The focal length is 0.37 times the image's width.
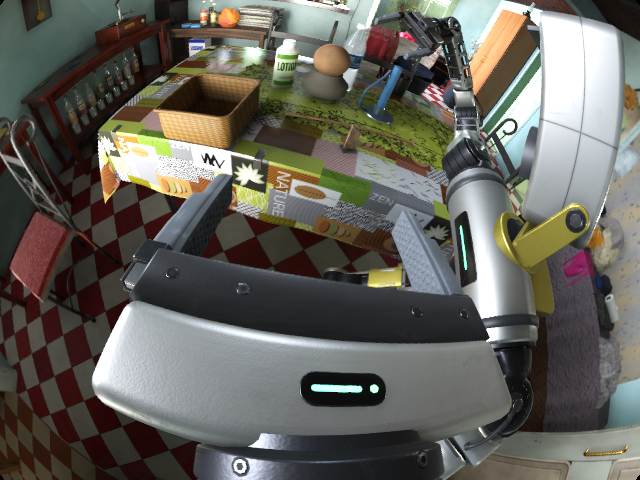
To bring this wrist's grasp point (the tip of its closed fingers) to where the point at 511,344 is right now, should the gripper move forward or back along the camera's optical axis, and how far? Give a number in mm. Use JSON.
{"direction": "forward", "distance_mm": 45}

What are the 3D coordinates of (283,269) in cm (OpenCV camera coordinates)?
(-19.5, 15.8, 126.4)

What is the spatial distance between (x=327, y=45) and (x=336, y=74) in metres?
0.11

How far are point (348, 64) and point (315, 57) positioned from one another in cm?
11.6

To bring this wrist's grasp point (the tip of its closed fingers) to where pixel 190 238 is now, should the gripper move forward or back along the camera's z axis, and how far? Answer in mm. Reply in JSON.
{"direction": "back", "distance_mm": 63}

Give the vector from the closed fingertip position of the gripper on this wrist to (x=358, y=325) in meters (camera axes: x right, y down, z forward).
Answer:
(0.011, 0.045, -0.093)

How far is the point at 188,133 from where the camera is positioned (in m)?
0.54

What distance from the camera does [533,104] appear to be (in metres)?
1.99

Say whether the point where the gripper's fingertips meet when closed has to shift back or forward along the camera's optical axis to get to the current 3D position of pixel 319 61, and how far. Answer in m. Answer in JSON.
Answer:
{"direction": "forward", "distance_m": 0.500}

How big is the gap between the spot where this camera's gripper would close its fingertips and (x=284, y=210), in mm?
616

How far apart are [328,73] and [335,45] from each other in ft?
0.36

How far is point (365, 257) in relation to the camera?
4.634 feet

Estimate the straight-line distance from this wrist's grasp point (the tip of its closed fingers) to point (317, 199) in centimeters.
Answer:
54.2

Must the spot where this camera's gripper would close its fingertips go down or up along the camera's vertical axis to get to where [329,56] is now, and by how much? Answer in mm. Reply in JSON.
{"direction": "up", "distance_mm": 583}

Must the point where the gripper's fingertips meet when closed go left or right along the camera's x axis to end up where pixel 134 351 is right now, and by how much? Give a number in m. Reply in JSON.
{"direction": "left", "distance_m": 0.038}

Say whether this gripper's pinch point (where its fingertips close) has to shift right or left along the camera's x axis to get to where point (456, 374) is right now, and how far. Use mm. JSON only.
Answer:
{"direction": "right", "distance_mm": 38}

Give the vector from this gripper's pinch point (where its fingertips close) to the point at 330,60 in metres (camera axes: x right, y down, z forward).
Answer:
(0.036, -0.571, 0.485)

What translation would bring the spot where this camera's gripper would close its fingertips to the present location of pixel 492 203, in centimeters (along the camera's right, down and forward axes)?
(26.4, -3.3, 14.5)

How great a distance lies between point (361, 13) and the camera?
1.54 metres

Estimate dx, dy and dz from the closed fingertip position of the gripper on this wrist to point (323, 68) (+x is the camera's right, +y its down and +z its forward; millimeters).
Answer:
(13, -560, 517)
